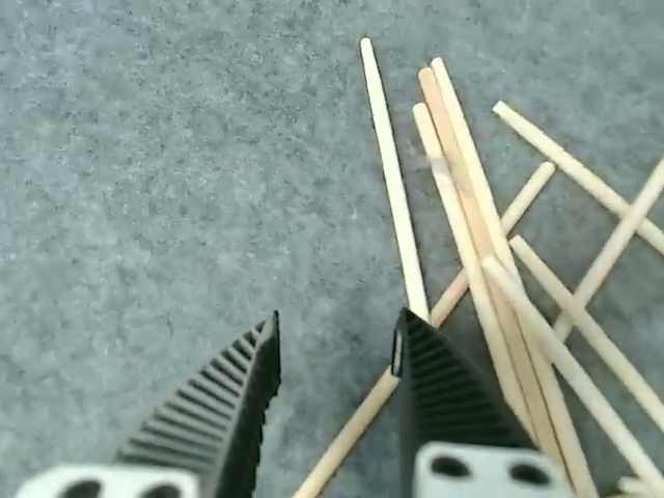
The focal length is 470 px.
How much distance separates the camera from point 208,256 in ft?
0.574

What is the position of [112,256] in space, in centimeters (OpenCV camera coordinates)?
(-7.9, 0.4, 17.5)

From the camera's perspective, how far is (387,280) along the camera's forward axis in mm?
173

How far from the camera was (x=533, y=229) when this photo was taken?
17.9 centimetres

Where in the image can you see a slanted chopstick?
(365, 410)

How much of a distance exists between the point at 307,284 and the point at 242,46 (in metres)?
0.104

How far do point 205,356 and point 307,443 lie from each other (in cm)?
4.7

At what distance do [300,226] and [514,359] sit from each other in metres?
0.088

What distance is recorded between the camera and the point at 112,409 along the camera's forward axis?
0.546ft

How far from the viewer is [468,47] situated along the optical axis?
0.644ft

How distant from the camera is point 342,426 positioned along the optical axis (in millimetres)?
167

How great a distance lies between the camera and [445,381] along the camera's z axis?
4.13 inches

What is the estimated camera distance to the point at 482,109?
0.626 ft

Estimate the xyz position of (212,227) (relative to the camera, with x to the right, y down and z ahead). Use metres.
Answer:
(-0.042, -0.007, 0.178)

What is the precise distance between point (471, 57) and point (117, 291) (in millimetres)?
167
